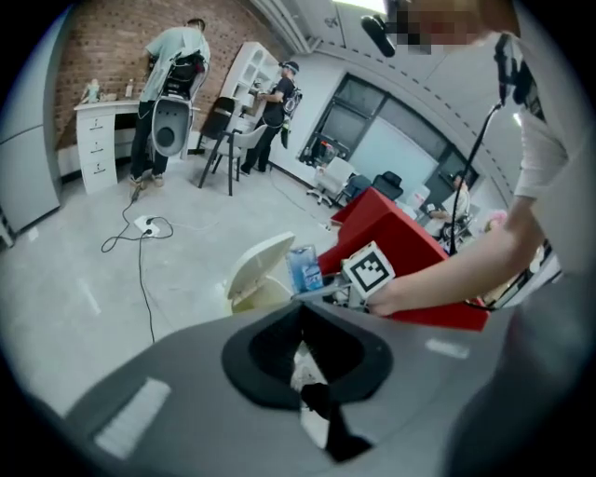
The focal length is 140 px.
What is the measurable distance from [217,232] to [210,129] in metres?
1.711

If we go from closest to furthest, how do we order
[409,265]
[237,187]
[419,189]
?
[409,265], [237,187], [419,189]

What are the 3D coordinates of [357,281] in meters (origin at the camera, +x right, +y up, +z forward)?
(0.094, -0.080, 0.212)

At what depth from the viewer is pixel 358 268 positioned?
8.47 inches

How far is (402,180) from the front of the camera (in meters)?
2.486

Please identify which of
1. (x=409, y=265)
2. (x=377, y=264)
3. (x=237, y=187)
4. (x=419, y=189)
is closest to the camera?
(x=377, y=264)

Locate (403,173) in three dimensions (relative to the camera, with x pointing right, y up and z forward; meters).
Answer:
(2.189, 1.238, 2.430)

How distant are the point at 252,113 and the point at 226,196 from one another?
7.081 ft

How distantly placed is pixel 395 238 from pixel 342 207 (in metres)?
2.696

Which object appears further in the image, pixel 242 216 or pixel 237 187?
pixel 237 187

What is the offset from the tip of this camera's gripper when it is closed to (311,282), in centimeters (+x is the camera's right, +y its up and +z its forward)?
(1.5, -4.3, 15.1)

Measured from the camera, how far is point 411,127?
2001mm

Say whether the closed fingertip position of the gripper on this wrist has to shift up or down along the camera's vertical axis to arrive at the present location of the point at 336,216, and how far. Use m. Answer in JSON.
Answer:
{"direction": "up", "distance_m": 0.165}

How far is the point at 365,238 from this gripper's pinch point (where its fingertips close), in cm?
26.6

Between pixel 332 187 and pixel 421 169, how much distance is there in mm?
2082

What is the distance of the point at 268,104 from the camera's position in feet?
4.860

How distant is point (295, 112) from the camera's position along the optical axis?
7.515ft

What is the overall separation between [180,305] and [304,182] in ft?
9.438

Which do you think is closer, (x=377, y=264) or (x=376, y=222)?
(x=377, y=264)

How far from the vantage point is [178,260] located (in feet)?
2.233

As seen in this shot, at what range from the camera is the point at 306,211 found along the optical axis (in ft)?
6.608

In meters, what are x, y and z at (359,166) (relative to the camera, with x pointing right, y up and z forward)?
(1.279, 1.406, 2.684)

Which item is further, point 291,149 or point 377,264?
point 291,149

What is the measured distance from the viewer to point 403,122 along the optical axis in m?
2.018

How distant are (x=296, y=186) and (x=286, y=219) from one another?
125.7cm

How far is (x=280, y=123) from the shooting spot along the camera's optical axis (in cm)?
169.9

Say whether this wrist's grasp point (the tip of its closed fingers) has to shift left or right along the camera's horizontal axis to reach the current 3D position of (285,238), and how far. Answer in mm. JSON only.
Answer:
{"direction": "left", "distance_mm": 39}
